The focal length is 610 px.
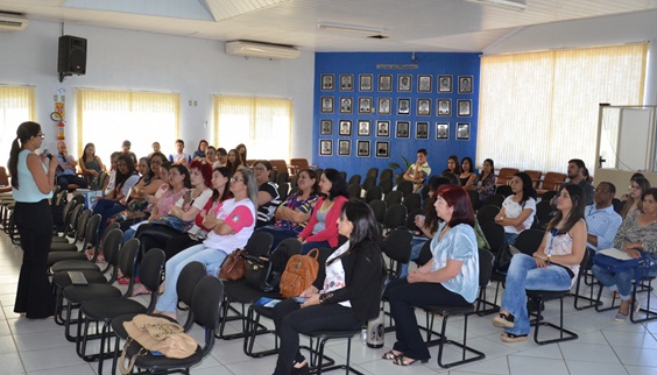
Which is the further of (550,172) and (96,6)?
(550,172)

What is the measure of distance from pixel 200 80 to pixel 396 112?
5.16 m

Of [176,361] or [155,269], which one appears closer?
[176,361]

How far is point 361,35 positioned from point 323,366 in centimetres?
872

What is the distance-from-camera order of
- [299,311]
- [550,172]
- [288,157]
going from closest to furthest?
[299,311]
[550,172]
[288,157]

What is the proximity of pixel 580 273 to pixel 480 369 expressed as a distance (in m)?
2.13

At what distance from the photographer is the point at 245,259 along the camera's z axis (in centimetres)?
497

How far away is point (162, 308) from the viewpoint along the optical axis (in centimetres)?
506

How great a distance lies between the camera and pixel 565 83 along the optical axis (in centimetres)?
1331

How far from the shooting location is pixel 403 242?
5458 mm

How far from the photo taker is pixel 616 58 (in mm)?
12375

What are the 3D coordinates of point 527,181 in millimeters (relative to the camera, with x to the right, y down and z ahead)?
(2222, -71, 6923)

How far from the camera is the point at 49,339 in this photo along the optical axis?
489 cm

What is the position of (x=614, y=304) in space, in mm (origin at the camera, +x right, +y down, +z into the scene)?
(3000, 1230, 6503)

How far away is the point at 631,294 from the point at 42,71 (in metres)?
11.2

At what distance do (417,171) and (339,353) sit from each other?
25.9 feet

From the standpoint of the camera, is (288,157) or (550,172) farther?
(288,157)

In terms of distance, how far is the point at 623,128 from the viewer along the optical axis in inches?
411

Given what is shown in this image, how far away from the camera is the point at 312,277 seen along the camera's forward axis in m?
4.29

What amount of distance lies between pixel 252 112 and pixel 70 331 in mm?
10751

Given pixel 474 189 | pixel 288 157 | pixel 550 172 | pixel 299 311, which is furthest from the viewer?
pixel 288 157

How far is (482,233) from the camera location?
5.98 m

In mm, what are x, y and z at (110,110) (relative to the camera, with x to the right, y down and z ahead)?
(-4722, -1675, 13113)
